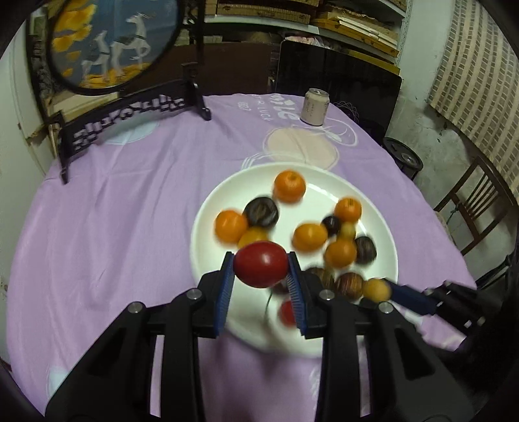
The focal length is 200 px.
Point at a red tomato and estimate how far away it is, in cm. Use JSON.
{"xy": [261, 264], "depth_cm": 10.5}
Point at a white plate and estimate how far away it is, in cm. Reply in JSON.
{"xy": [224, 194], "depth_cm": 25.0}
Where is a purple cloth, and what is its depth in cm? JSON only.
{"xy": [113, 227], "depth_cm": 22.3}
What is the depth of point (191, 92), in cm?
41.8
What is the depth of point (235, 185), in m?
0.26
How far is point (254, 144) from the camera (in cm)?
38.2
